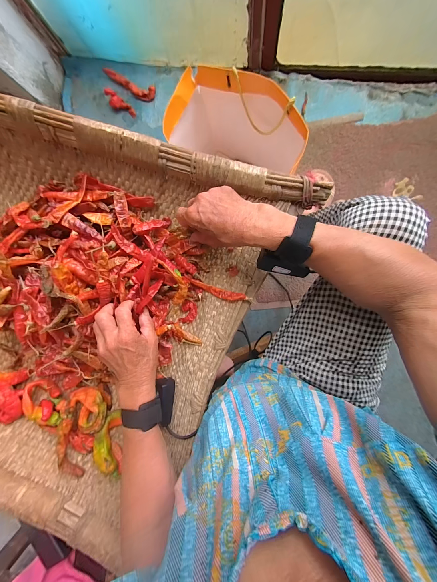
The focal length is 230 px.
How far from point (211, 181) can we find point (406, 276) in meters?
0.269

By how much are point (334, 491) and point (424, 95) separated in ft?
3.510

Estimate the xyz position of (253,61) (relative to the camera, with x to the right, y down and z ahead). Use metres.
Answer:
(0.104, -0.684, 0.675)

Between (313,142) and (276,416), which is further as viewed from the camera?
(313,142)

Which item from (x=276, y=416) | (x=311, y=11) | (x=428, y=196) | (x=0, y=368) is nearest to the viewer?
(x=276, y=416)

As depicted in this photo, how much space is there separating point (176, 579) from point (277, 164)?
2.586 ft

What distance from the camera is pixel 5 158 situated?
0.369 meters

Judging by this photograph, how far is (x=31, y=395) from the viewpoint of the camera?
432 millimetres

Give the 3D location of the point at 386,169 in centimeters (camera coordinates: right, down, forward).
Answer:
(52.5, -37.9, 70.8)

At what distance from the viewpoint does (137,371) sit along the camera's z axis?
32.2 centimetres

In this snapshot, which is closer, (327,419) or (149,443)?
(327,419)

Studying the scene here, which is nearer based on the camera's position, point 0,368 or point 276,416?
point 276,416

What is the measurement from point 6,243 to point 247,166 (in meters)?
0.381

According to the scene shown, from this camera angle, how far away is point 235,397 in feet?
1.100

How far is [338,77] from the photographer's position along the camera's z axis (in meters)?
0.729

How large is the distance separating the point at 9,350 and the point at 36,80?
789 mm

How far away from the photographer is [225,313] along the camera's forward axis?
378 mm

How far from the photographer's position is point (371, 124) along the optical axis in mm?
717

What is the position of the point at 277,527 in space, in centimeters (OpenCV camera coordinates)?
(4.3, 17.0, 16.2)

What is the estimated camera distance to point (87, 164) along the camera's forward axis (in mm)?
355

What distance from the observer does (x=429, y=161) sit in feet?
2.273

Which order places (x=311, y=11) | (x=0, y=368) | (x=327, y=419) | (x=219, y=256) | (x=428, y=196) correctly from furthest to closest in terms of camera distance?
(x=428, y=196), (x=311, y=11), (x=0, y=368), (x=219, y=256), (x=327, y=419)

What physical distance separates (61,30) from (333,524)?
3.933 feet
